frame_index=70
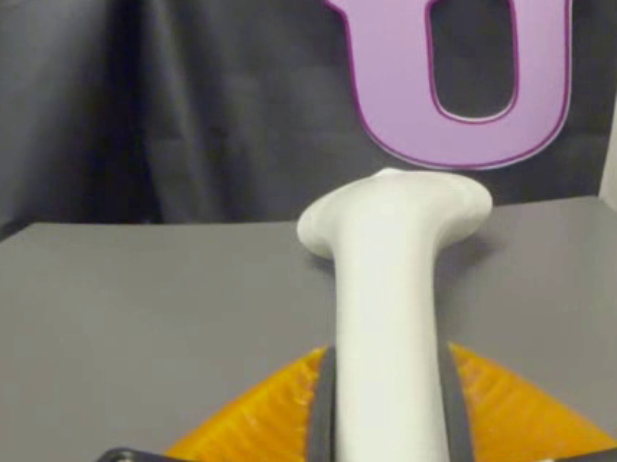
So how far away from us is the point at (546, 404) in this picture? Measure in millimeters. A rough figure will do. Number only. 103
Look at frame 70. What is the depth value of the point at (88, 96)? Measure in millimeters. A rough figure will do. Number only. 442
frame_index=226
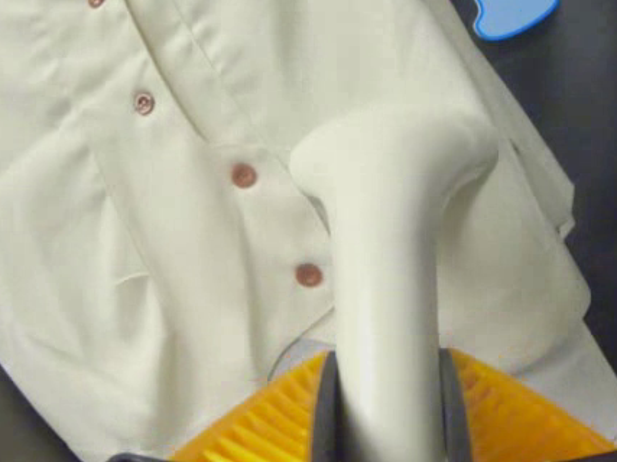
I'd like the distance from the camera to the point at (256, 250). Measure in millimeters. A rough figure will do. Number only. 278
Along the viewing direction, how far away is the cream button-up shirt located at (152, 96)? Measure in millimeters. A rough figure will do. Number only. 271
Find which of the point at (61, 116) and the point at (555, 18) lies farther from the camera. point at (555, 18)
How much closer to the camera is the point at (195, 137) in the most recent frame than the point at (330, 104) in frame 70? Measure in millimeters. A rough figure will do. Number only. 290
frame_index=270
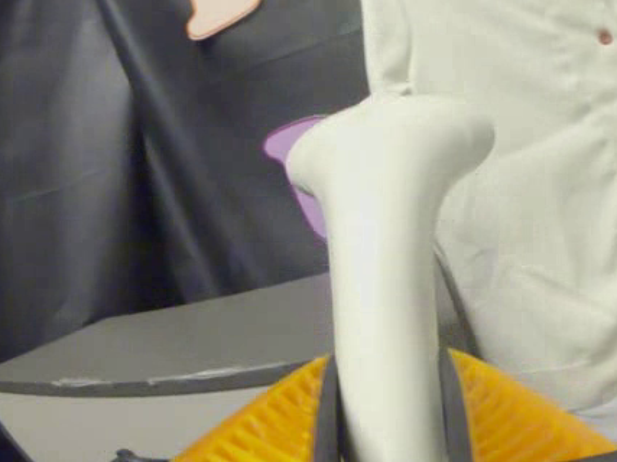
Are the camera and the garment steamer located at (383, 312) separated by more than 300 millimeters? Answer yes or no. no
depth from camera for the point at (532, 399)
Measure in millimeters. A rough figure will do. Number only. 109
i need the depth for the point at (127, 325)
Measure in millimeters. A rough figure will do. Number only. 600
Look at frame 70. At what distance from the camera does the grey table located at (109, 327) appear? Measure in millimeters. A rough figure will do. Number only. 250
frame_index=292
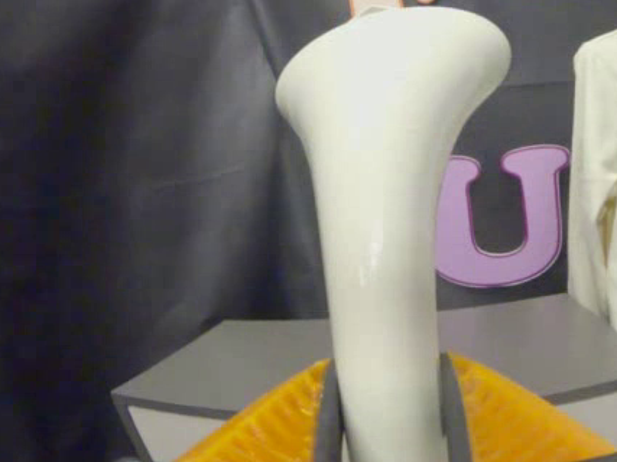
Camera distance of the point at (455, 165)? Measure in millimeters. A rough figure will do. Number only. 808
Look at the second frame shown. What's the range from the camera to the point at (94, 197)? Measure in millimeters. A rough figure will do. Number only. 279
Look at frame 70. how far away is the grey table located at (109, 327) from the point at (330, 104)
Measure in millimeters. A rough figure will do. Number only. 418
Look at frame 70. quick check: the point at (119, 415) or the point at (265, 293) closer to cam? point at (119, 415)
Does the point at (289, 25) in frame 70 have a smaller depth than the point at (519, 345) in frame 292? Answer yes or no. no
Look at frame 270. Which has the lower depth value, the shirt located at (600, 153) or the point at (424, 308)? point at (424, 308)
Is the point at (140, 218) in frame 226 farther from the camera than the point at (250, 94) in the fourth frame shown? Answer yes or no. no
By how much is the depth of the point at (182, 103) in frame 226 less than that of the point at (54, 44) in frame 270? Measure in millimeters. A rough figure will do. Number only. 475
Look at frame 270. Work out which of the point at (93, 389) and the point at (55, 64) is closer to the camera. point at (93, 389)
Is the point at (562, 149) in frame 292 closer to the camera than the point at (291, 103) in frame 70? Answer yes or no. no
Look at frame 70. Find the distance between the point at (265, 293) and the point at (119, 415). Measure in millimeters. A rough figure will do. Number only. 122
